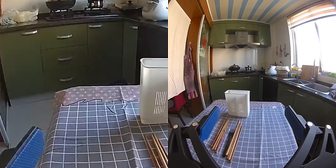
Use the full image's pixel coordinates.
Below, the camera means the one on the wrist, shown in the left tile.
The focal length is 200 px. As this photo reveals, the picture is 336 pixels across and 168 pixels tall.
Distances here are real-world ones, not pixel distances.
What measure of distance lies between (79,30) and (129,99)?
1.41m

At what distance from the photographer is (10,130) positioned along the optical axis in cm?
161.2

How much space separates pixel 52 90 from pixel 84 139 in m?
1.64

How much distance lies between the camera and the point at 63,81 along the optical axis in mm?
2042

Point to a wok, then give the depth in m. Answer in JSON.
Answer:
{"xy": [60, 2], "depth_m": 1.835}

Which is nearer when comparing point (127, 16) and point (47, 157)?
point (47, 157)

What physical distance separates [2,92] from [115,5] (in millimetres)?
1495

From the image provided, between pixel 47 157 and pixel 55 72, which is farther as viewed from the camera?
pixel 55 72

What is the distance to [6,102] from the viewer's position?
72.24 inches

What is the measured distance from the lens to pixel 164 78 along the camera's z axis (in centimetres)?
40.7

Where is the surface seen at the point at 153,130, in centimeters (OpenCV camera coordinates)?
(16.8, 11.6, 45.0)

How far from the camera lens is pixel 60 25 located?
5.846 ft

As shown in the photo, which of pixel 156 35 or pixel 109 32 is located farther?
pixel 109 32

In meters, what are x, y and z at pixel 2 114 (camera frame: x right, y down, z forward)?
(-0.693, 0.258, 1.536)

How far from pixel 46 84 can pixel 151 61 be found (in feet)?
5.39

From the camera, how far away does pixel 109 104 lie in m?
0.58

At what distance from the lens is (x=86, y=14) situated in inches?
78.80

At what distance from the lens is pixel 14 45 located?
5.664ft
